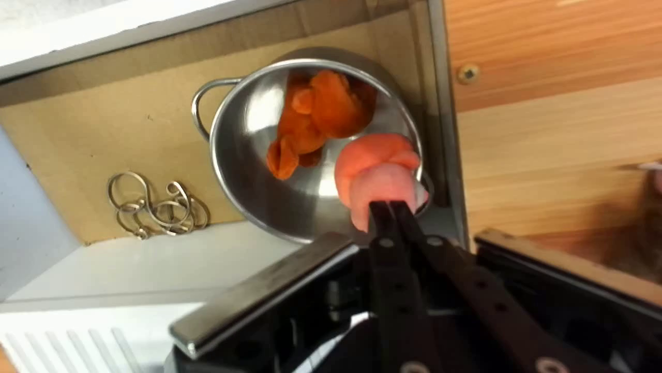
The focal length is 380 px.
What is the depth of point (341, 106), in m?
0.209
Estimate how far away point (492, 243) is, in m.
0.127
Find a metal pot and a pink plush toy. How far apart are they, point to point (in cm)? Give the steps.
Metal pot: at (292, 206), depth: about 25.5 cm
Pink plush toy: at (378, 162), depth: about 18.4 cm
Difference across the image: about 5.5 cm
Depth difference = 25.5 - 18.4 = 7.1 cm
Straight-line distance = sqrt(difference across the image^2 + depth difference^2) = sqrt(5.5^2 + 7.1^2) = 9.0 cm
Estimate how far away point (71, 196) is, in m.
0.322
